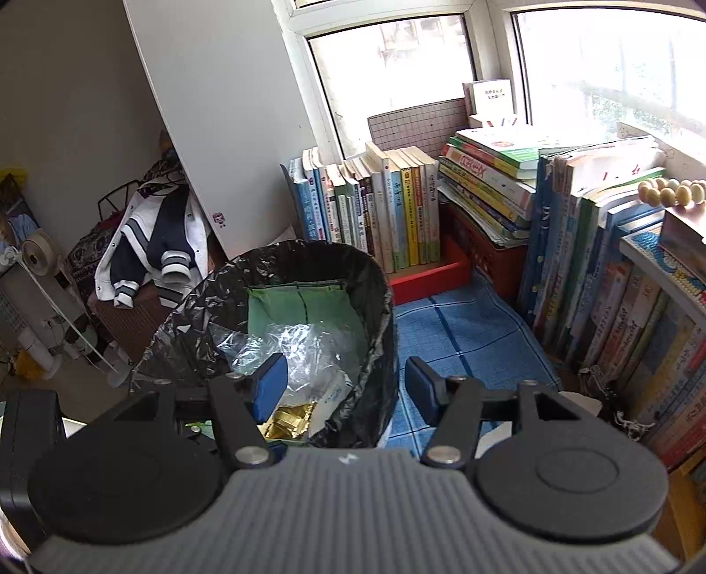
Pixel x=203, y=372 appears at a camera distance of 37 centimeters.
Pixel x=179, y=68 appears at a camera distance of 51 centimeters.
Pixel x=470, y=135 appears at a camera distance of 51 centimeters.
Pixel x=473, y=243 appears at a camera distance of 56 centimeters.
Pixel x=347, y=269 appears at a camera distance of 35 centimeters.
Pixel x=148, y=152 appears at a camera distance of 125 centimeters.
